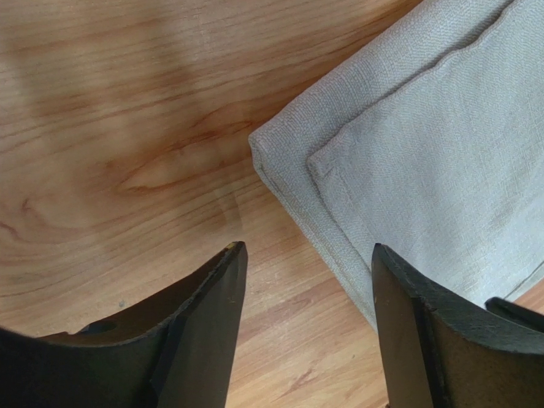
depth of point (465, 81)	6.6 inches
closer to viewer point (419, 53) vs point (349, 304)	point (419, 53)
direct distance point (145, 241)–point (230, 29)	3.1 inches
depth of point (438, 42)	6.1 inches
point (214, 202) distance from lens	5.9 inches
point (145, 241) z-depth	5.8 inches
point (230, 29) range from camera	4.9 inches
